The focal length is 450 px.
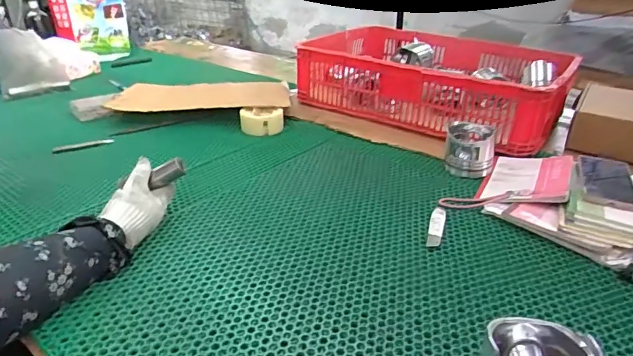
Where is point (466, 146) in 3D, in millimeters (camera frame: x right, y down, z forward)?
(270, -56, 818)

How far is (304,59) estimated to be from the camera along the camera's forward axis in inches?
43.86

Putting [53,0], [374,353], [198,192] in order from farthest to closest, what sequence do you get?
[53,0], [198,192], [374,353]

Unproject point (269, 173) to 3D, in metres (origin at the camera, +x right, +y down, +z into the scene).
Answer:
(-0.087, -0.008, 0.840)

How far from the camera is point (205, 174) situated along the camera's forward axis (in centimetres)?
82.1

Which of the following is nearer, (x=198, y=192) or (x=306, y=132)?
(x=198, y=192)

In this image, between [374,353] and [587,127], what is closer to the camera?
[374,353]

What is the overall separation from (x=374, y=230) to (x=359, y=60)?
0.499 meters

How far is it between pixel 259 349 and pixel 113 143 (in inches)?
24.77

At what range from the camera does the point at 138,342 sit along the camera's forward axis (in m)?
0.491

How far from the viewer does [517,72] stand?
1109 millimetres

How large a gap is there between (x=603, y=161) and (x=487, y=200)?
0.216 meters

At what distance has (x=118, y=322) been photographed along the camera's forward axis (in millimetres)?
516

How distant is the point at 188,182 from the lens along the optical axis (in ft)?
2.599

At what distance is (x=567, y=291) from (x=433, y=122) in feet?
1.628

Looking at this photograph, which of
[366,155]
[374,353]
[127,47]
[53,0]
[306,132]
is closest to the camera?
[374,353]

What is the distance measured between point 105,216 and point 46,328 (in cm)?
14.4

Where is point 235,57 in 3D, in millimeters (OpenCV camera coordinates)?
(-289, -428, 1615)

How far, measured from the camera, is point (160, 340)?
0.493 m

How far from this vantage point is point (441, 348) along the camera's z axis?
49.0 centimetres

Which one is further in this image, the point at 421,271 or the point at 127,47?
the point at 127,47

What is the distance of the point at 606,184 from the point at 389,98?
465 mm

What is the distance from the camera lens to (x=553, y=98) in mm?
871
